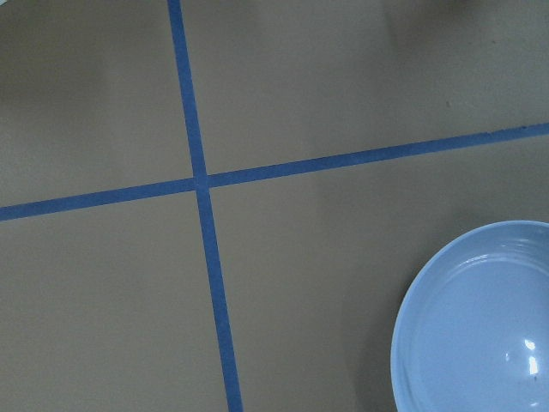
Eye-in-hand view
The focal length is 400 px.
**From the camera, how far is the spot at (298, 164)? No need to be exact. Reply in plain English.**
In camera coordinates, the spot at (298, 164) has a depth of 31 cm.

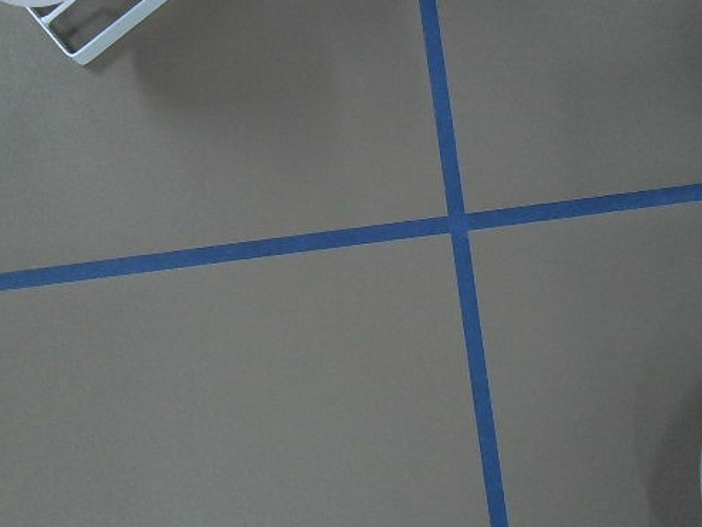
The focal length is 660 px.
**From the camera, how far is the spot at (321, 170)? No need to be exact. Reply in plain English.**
In camera coordinates, the spot at (321, 170) has a depth of 39 cm.

